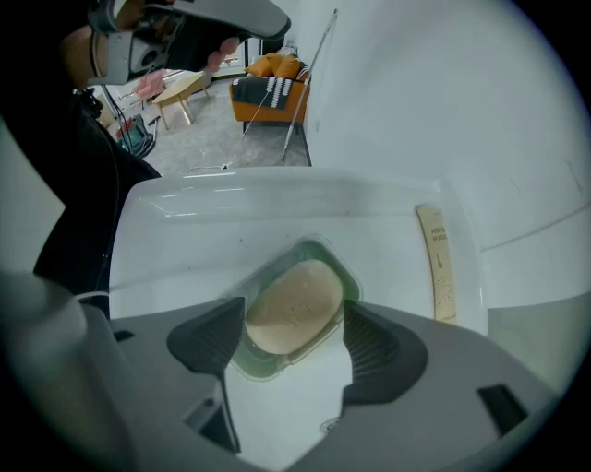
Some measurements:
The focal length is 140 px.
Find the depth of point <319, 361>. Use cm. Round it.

10 centimeters.

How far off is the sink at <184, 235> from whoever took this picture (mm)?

138 millimeters.

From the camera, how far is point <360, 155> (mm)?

440 millimeters.

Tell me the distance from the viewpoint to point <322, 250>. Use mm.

148 millimeters.

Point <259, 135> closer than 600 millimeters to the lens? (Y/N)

N.

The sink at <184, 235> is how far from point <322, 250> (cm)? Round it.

16 centimeters.

